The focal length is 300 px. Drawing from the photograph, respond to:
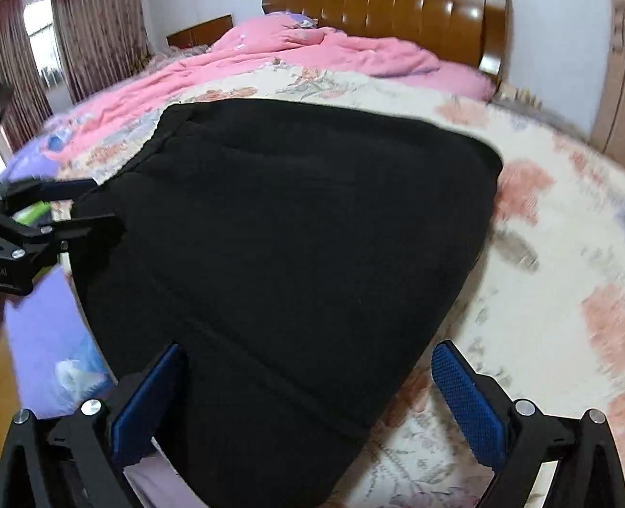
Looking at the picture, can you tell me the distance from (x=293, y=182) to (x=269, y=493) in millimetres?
148

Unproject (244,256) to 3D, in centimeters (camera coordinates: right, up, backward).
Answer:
(-3.1, -0.1, -13.3)

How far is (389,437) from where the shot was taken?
11.7 cm

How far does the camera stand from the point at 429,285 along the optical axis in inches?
4.72

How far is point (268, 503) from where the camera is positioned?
74 millimetres

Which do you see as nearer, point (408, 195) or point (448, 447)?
point (448, 447)

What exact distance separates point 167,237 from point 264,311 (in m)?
0.073

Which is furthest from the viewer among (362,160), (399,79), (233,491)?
(399,79)

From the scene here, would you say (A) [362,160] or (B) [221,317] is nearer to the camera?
(B) [221,317]

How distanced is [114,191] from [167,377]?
0.153m

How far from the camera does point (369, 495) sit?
98mm

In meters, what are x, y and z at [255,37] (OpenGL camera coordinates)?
(-0.316, 1.204, -1.290)

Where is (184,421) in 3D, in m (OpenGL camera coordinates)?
(-0.048, -0.062, -0.089)

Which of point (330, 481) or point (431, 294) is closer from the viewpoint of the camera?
point (330, 481)

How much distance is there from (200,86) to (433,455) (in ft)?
2.452

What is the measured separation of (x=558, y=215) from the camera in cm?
20.1

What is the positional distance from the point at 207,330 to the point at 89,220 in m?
0.097

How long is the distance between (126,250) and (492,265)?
0.754 feet

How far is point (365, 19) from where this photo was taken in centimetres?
138.0

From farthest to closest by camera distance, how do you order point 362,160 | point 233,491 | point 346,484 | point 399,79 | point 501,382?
point 399,79
point 362,160
point 501,382
point 346,484
point 233,491

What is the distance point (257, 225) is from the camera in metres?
0.144

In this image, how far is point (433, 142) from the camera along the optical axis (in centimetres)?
18.0

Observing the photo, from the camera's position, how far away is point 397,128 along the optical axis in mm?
195
